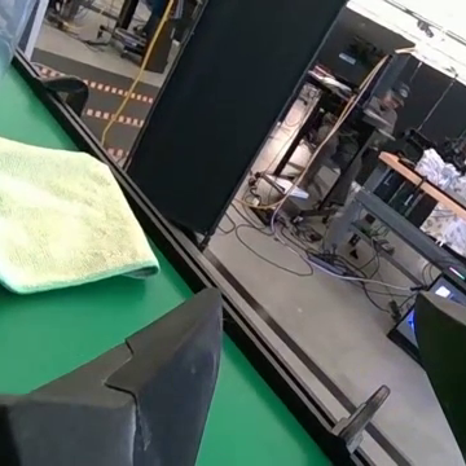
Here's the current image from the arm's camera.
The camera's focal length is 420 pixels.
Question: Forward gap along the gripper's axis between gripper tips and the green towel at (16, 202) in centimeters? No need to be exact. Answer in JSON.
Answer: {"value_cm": 24}

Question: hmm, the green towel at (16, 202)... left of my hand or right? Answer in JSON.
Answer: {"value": "left"}

